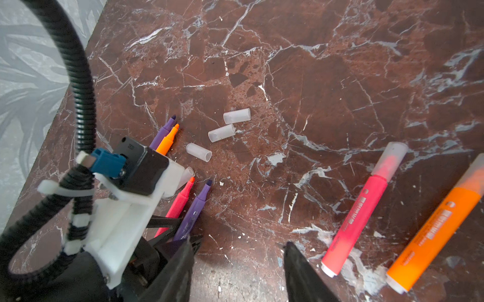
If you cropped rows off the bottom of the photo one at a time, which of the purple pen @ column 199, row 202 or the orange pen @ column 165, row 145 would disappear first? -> the purple pen
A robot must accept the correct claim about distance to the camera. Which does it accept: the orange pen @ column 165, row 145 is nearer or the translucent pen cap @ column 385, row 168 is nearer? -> the translucent pen cap is nearer
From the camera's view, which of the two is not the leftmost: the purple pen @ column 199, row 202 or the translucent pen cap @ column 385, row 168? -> the translucent pen cap
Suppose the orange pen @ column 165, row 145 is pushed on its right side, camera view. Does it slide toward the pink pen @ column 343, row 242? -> no
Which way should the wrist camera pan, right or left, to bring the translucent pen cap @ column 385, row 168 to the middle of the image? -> right
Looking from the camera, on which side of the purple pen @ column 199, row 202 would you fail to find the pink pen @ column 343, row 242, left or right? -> left
